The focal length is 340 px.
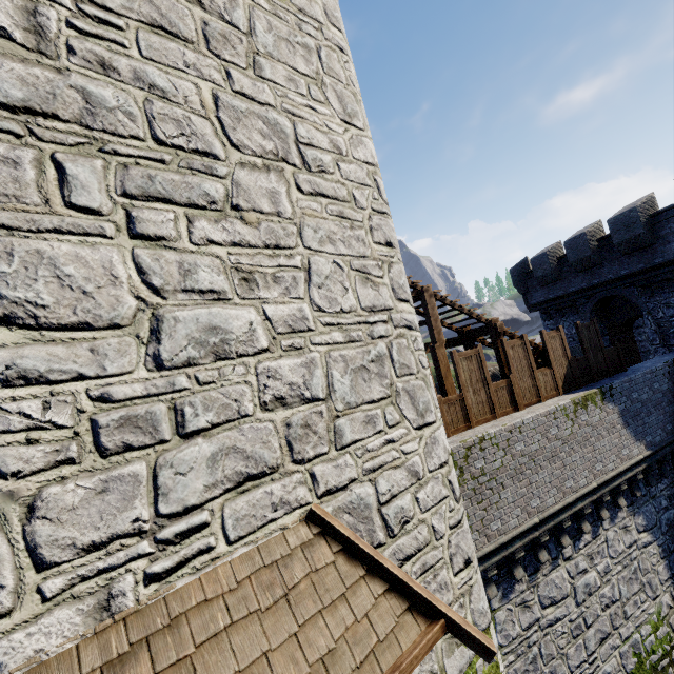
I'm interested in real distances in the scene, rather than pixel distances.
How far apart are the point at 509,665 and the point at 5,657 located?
10.7m

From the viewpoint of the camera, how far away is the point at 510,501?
8.56 metres

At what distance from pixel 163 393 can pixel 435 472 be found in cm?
387

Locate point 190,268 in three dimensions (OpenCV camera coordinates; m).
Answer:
(-1.46, -0.69, 3.36)

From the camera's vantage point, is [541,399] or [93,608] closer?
[93,608]

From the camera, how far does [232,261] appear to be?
12.0 ft

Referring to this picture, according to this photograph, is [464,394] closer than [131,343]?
No

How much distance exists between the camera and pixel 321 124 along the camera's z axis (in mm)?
5074

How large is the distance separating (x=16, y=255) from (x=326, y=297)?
9.65 feet

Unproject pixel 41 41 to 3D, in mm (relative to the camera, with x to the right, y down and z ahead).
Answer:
(-2607, -2607, 2975)

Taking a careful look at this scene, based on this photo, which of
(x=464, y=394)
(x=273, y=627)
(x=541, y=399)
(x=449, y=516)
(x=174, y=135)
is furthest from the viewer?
(x=541, y=399)

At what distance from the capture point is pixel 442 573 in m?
4.60

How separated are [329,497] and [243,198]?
11.7 ft

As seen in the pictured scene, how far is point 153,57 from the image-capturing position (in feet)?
11.8

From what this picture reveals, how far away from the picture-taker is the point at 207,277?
3.45m

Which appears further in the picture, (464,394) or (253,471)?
(464,394)

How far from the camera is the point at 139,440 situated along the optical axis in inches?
109

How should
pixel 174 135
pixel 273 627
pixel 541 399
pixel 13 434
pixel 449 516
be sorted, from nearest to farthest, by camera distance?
1. pixel 13 434
2. pixel 273 627
3. pixel 174 135
4. pixel 449 516
5. pixel 541 399

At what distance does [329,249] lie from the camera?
4.60 metres

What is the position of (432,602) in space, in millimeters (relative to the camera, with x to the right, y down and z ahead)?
(941, 2625, 3326)

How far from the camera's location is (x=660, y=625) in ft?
35.2

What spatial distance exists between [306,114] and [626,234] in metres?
16.9

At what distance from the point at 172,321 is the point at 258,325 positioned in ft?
2.85
